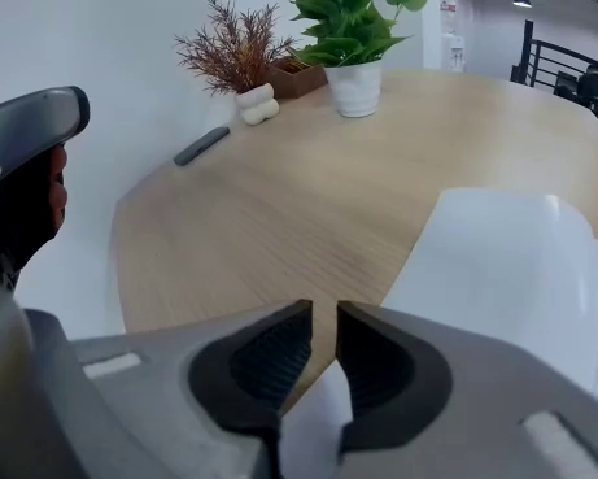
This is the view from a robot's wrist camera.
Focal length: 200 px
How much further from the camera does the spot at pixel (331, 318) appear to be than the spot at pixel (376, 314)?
4.7 cm
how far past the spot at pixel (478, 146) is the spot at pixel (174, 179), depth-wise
19.2 cm
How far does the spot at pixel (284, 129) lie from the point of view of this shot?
35.9 cm
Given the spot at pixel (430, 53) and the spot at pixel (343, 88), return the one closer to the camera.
the spot at pixel (343, 88)
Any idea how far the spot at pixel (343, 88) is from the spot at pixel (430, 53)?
123.9 cm
